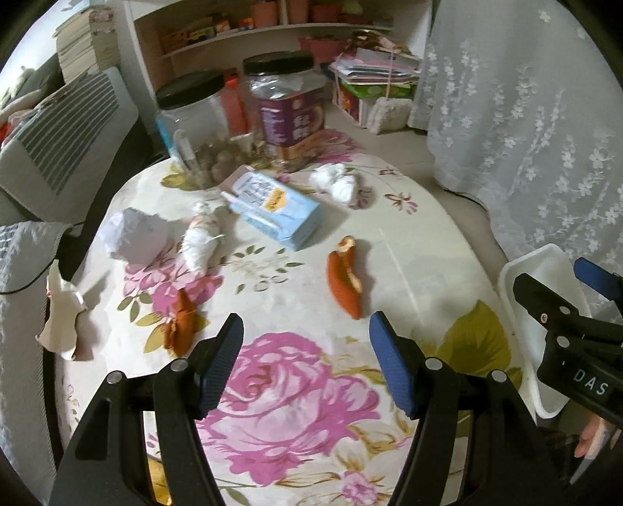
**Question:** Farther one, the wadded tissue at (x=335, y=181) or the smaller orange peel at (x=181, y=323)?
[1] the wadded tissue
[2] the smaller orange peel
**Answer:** 1

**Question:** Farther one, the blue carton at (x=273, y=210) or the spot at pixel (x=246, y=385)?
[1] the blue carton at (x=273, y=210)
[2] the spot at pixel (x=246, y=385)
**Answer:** 1

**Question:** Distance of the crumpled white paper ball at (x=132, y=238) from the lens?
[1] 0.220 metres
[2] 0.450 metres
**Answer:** 1

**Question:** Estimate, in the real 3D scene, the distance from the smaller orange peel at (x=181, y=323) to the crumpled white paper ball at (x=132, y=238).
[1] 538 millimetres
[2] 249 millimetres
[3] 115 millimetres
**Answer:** 3

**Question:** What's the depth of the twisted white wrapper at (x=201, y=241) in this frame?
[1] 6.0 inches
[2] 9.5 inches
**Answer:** 2

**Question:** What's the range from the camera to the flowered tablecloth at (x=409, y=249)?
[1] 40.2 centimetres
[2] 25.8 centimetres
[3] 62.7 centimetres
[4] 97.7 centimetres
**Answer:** 2

